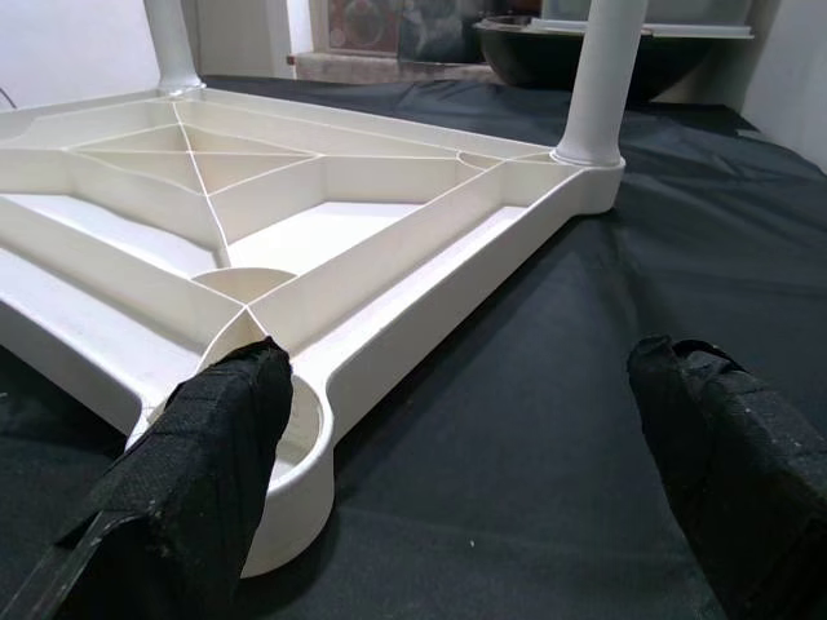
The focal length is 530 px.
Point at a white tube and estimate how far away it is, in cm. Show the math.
Pixel: (171, 38)
Edge pixels: (155, 47), (188, 42)
Span in pixels = √((188 − 155)² + (47 − 42)²) = 33 px
Physical span ≈ 3.6 cm
Depth = focal length × physical span / span in pixels = 530 × 3.6 / 33 = 57.8 cm
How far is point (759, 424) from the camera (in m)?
0.069
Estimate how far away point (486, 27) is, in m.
0.840
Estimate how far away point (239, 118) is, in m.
0.527
